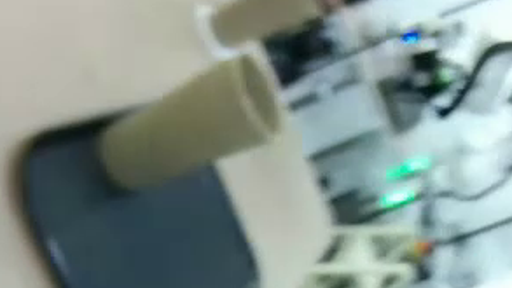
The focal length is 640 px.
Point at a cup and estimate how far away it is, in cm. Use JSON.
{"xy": [226, 110], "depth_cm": 51.7}
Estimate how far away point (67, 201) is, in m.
0.51
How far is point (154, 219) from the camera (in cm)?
63.2
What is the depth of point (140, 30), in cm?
72.8
